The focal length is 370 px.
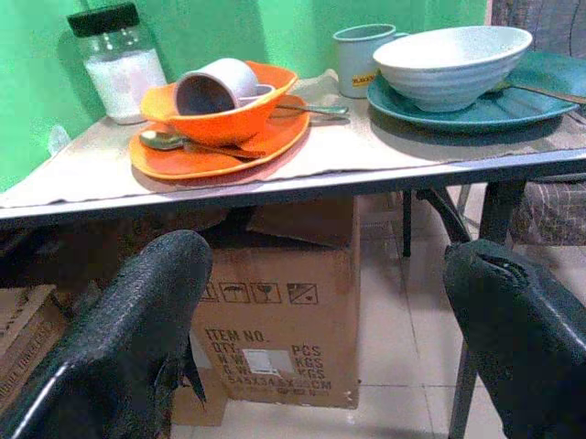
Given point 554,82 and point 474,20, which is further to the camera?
point 474,20

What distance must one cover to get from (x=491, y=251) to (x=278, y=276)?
52.9 centimetres

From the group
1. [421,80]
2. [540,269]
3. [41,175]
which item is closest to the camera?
[540,269]

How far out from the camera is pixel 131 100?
560mm

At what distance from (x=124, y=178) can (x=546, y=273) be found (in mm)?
428

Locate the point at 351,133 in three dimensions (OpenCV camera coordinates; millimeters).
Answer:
(62, -99, 425)

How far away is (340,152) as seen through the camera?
0.40 metres

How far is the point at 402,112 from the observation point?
41.5cm

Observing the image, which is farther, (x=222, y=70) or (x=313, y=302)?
(x=313, y=302)

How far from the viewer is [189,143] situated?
43.3 centimetres

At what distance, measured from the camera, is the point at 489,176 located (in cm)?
33.0

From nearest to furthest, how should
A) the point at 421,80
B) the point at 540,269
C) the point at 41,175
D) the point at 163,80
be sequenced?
1. the point at 540,269
2. the point at 421,80
3. the point at 41,175
4. the point at 163,80

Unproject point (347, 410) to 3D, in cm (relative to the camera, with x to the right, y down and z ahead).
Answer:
(11.4, 42.3, 83.8)

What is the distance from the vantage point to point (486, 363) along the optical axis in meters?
0.08

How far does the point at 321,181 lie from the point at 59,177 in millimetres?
332

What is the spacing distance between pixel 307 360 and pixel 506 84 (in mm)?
580

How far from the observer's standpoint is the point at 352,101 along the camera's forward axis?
19.54 inches

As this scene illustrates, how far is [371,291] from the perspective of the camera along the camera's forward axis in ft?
3.53

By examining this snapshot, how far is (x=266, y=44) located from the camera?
58.5cm

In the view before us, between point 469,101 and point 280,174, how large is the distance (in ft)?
0.69

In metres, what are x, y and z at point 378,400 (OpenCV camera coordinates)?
(0.185, 0.404, 0.843)

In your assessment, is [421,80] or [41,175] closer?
[421,80]

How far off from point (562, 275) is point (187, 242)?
3.956ft
